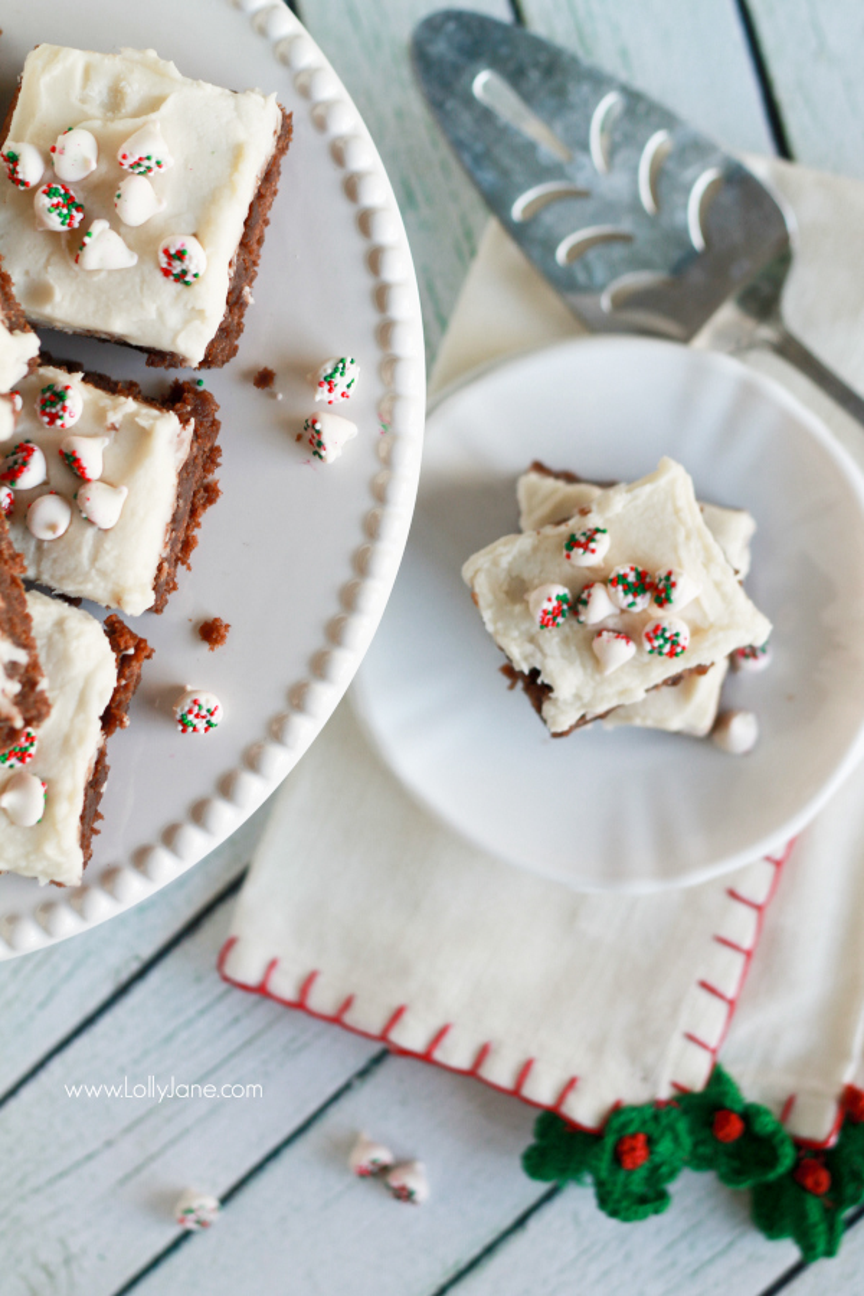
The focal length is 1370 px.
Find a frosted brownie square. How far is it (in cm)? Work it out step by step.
Position in the image: (612, 598)
Edges: (491, 635), (727, 563)
Apparent span = sqrt((727 - 491)**2 + (635 - 563)**2) = 247 px
Actual span ~ 5.3 cm
Distance from the camera = focal length * actual span / apparent span = 1370 * 5.3 / 247 = 29.4 cm
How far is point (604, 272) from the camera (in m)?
0.320
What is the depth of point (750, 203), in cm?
32.1
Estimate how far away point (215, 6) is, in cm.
25.5
